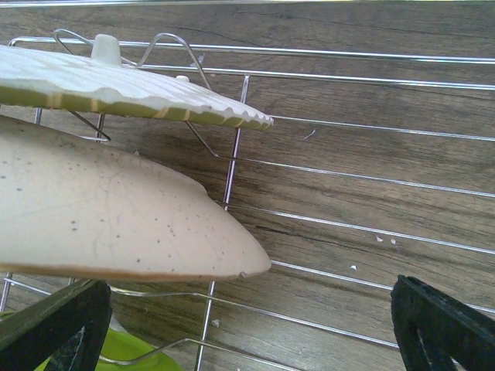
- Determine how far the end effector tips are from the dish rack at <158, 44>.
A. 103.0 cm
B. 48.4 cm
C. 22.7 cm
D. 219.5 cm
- C.
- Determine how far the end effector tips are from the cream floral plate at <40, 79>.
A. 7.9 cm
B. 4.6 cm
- A.
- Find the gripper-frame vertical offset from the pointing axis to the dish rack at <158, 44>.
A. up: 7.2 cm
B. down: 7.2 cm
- A.
